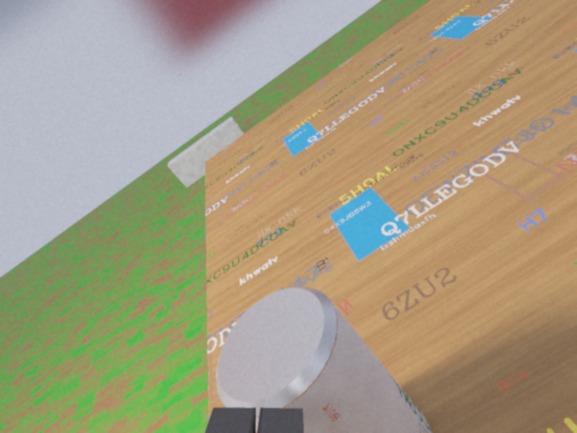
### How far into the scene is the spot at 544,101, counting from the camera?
398 mm

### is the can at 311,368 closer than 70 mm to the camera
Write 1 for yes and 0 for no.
0

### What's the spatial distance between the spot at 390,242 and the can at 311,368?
233 mm

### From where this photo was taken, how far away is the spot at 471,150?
407 mm

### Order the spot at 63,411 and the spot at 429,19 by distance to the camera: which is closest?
The spot at 429,19

